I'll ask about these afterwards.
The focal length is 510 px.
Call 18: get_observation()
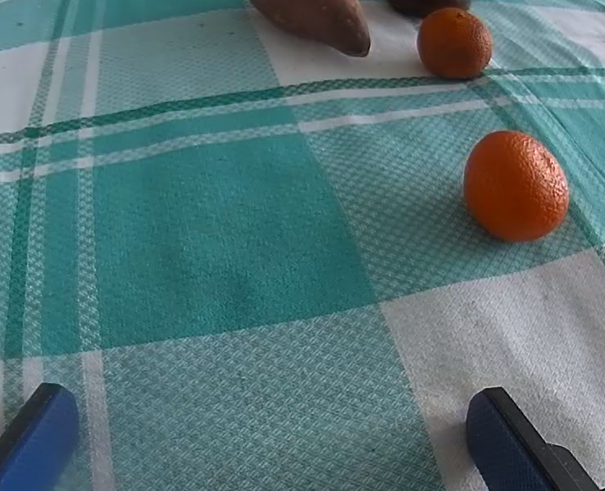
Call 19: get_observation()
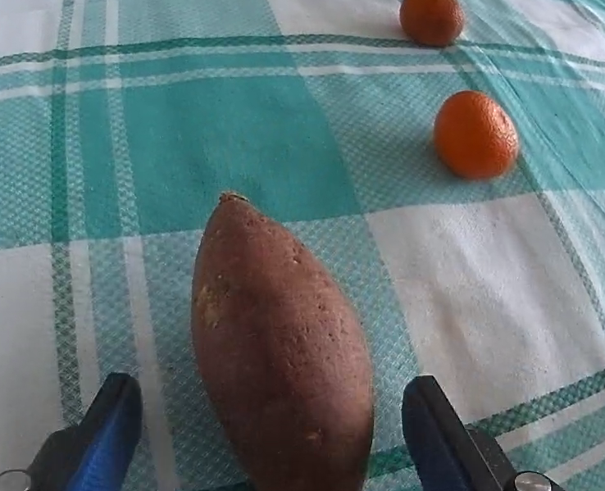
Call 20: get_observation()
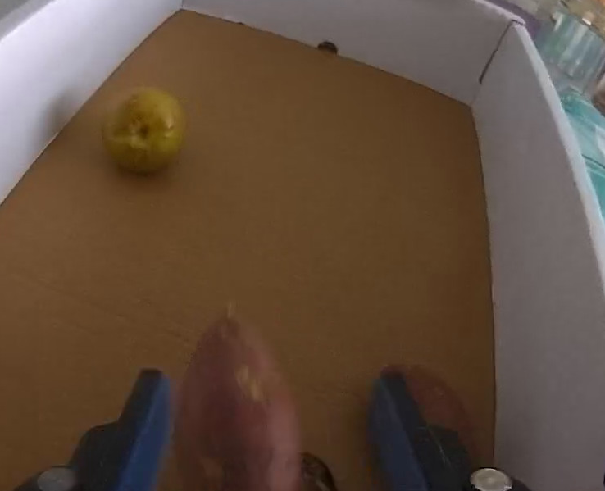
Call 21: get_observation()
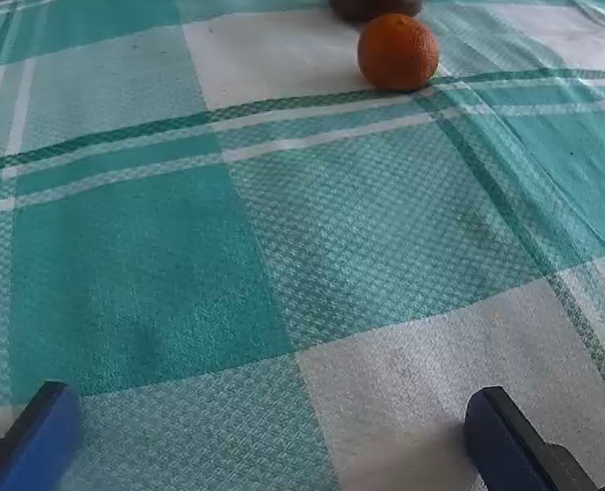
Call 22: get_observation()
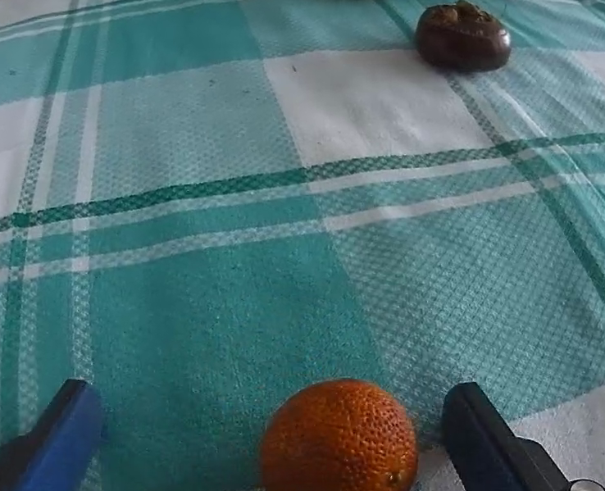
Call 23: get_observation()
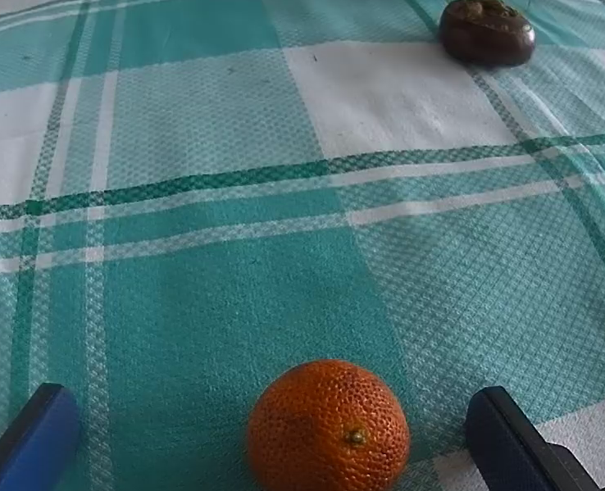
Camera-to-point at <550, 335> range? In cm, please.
12.8cm

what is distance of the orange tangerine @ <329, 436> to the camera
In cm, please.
8.6cm

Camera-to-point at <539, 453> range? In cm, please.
8.1cm

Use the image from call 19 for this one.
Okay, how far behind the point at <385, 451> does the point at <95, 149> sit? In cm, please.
3.3cm

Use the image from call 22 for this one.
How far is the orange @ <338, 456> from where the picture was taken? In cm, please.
8.8cm

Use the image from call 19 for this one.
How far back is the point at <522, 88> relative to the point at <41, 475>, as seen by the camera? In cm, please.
16.3cm

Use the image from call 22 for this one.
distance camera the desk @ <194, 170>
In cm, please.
16.8cm

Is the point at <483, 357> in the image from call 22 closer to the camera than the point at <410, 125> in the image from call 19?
yes

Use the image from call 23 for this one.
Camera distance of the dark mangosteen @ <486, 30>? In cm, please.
19.6cm

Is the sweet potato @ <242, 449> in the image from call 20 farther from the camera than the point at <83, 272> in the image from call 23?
no

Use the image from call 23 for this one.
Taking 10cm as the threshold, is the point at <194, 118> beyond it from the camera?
yes

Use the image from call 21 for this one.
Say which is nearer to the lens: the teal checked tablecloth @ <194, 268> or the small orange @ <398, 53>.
the teal checked tablecloth

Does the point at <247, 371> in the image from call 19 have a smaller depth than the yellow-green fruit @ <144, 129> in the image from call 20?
yes

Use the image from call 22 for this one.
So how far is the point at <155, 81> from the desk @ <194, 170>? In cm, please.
6.4cm

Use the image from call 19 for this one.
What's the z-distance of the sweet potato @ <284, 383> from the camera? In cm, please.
9.9cm

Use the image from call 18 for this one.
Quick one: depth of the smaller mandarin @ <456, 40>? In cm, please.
18.9cm

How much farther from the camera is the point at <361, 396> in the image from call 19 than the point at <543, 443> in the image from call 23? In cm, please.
2.0cm

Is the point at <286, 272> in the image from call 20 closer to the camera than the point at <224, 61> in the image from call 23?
no

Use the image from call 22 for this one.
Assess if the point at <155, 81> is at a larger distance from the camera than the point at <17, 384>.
yes

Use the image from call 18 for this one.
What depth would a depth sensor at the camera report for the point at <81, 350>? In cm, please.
11.8cm

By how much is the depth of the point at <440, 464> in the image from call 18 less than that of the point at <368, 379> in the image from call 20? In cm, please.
13.3cm

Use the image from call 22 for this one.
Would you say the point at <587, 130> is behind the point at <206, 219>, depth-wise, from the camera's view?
yes

